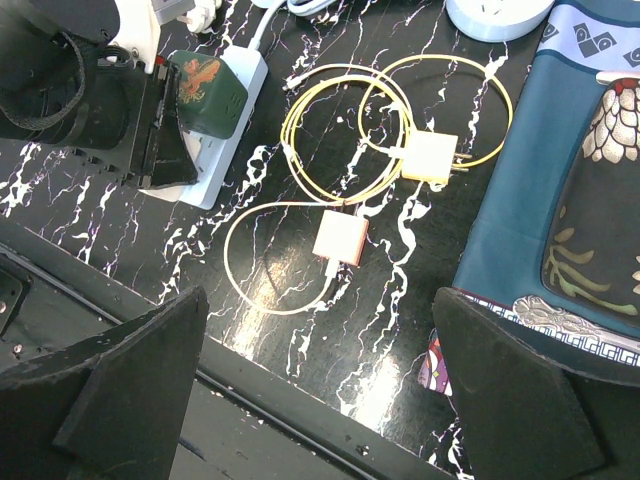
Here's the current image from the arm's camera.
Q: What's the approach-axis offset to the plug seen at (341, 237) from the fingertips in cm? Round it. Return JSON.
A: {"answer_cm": 15}
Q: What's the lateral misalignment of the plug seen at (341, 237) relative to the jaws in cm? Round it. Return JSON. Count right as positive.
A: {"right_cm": 2}
